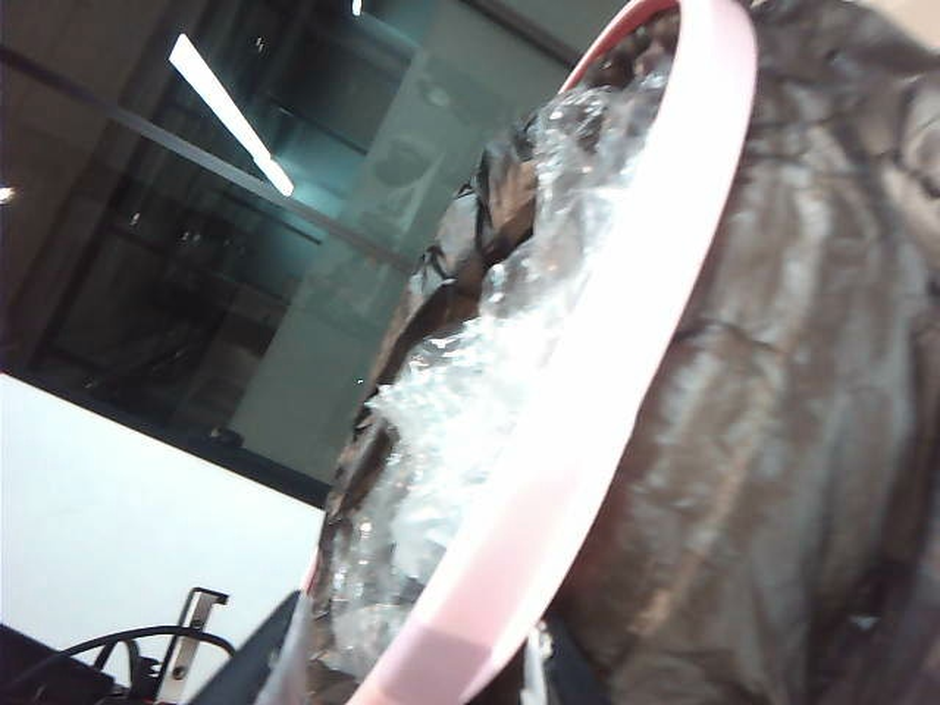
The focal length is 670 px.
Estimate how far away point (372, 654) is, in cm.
19.1
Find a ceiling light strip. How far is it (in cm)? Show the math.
Location: (228, 112)
Opposite edges: (175, 44), (288, 196)
Size in the image = sqrt((288 - 175)**2 + (196 - 44)**2) = 189 px
True size ~ 73.0 cm
Depth = focal length * true size / size in the image = 670 * 73.0 / 189 = 258.8 cm
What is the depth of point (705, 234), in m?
0.10
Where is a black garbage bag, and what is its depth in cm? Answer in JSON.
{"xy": [777, 426], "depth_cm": 10.4}
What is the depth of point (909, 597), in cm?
11.9
